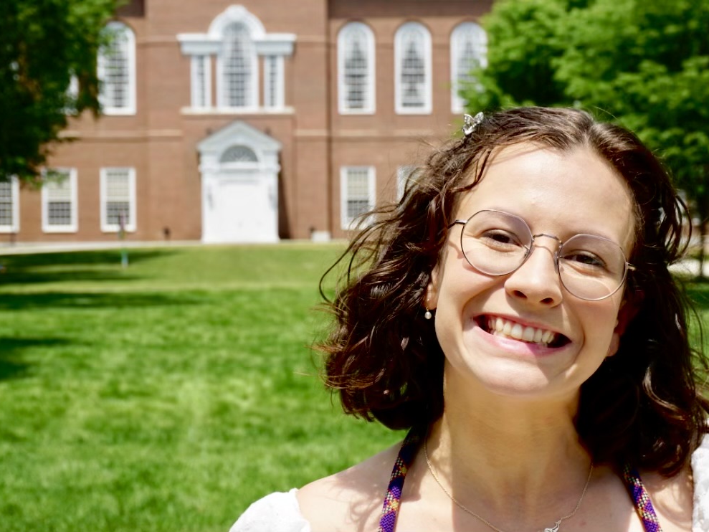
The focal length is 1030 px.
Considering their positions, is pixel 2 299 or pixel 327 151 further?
pixel 327 151

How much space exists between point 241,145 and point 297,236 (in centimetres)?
418

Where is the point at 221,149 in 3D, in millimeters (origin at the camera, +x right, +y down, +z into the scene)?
(-5138, -4490, 39717)

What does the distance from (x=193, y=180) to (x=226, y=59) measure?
4.97m

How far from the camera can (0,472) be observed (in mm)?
6401

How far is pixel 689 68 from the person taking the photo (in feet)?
55.5

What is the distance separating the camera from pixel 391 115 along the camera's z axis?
137 feet

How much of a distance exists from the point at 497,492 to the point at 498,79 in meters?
30.0

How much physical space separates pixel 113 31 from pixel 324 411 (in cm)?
2392

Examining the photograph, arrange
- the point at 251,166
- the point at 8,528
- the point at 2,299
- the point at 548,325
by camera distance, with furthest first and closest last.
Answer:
the point at 251,166
the point at 2,299
the point at 8,528
the point at 548,325

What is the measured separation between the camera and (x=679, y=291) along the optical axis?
224 centimetres

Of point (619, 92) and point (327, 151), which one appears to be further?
point (327, 151)

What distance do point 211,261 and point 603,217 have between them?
1069 inches

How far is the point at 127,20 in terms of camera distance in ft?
136

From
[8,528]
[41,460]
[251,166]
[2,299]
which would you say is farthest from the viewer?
[251,166]

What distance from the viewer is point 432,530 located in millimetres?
1932

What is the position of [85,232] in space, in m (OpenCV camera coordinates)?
(-10.88, -1.35, 41.81)

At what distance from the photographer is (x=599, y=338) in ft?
6.10

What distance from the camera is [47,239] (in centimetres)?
4200

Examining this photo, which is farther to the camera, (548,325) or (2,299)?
(2,299)

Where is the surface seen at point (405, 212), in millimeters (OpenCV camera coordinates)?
(106, -111, 2133)

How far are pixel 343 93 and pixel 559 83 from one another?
14356 mm

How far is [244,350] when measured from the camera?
38.0 feet
